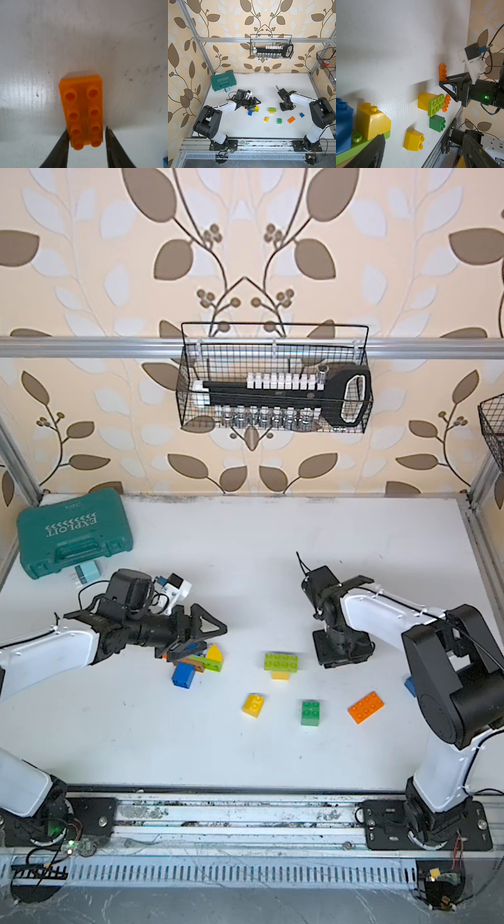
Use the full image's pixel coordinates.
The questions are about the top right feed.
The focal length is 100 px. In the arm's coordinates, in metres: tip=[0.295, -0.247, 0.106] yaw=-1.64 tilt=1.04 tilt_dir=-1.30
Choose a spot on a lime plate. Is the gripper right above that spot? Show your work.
Lime plate: pixel (348, 154)
Where the gripper would land: (386, 122)
Error right in the picture ≈ -0.042 m
Error up in the picture ≈ -0.012 m
Picture right, in the arm's axes = (cos(yaw), sin(yaw)) = (cos(-1.64), sin(-1.64)) = (-0.069, -0.998)
Picture up, in the arm's axes = (-sin(yaw), cos(yaw)) = (0.998, -0.069)
Move = error right × picture right + error up × picture up = -0.042 × (-0.069, -0.998) + (-0.012) × (0.998, -0.069) = (-0.009, 0.043) m
Goal = tip + move = (0.295, -0.247) + (-0.009, 0.043) = (0.286, -0.204) m
Length of the move = √((-0.009)² + 0.043²) = 0.044 m
Lined up (within 0.02 m)? 0.044 ≥ 0.02, so no
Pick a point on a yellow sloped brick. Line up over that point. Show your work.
Yellow sloped brick: pixel (372, 120)
Where the gripper would land: (386, 122)
Error right in the picture ≈ -0.017 m
Error up in the picture ≈ 0.011 m
Picture right, in the arm's axes = (cos(yaw), sin(yaw)) = (cos(-1.64), sin(-1.64)) = (-0.069, -0.998)
Picture up, in the arm's axes = (-sin(yaw), cos(yaw)) = (0.998, -0.069)
Move = error right × picture right + error up × picture up = -0.017 × (-0.069, -0.998) + 0.011 × (0.998, -0.069) = (0.012, 0.016) m
Goal = tip + move = (0.295, -0.247) + (0.012, 0.016) = (0.307, -0.231) m
Length of the move = √(0.012² + 0.016²) = 0.02000 m
Already lined up (within 0.02 m)? 0.02000 ≥ 0.02, so no
